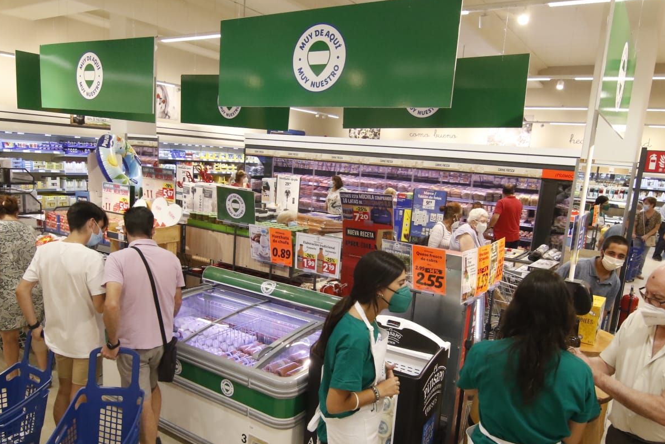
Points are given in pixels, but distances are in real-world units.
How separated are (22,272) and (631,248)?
857 cm

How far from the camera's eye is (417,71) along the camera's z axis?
3.50 m

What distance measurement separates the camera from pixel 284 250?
429cm

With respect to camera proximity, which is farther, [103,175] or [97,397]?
[103,175]

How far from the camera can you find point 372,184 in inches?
461

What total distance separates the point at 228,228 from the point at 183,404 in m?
2.09

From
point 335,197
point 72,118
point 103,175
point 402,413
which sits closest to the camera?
point 402,413

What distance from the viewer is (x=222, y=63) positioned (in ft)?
14.3

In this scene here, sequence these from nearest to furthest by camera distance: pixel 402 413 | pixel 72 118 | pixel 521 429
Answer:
1. pixel 521 429
2. pixel 402 413
3. pixel 72 118

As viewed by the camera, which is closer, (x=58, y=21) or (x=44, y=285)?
(x=44, y=285)

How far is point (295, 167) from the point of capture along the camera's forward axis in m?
13.1

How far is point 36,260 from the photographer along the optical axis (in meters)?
3.16

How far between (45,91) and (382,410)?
6.35 meters

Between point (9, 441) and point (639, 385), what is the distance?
343 centimetres

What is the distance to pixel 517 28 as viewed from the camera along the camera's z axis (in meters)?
12.1

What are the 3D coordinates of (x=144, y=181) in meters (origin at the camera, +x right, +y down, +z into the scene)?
(-2.33, -0.49, 6.24)

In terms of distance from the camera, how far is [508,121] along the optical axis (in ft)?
16.0

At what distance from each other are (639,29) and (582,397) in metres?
6.35

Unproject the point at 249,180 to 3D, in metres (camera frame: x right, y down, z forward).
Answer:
(-1.89, -0.90, 11.36)

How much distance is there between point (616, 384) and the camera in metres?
2.02

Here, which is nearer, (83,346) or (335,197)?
(83,346)

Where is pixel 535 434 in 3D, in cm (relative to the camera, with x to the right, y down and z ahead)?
(70, 73, 171)

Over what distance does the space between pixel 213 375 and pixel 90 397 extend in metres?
0.76
